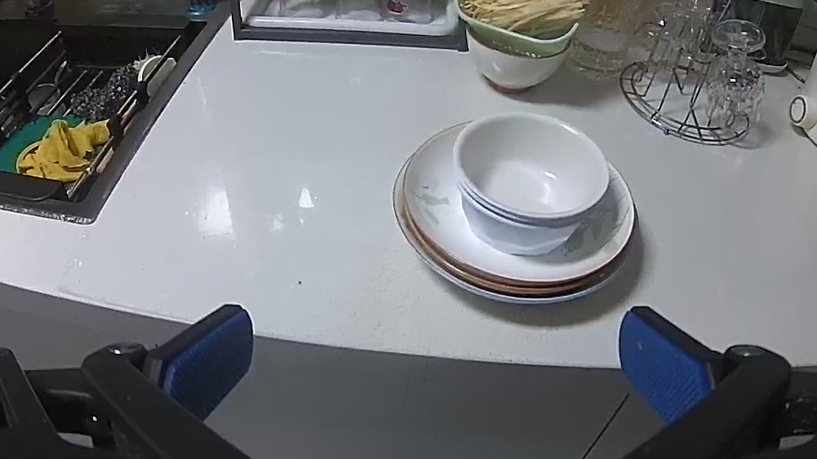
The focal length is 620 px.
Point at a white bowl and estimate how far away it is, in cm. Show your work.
Position in the image: (540, 172)
Edges: (456, 141), (603, 194)
Size in the image = √((603 − 456)² + (194 − 141)²) = 156 px
Real size ≈ 12.8 cm
Depth = focal length × real size ÷ size in the image = 620 × 12.8 ÷ 156 = 50.9 cm
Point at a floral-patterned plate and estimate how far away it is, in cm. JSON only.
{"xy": [431, 194], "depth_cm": 51.2}
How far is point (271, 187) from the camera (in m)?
0.537
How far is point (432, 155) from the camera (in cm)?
53.3
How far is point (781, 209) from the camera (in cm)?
57.4
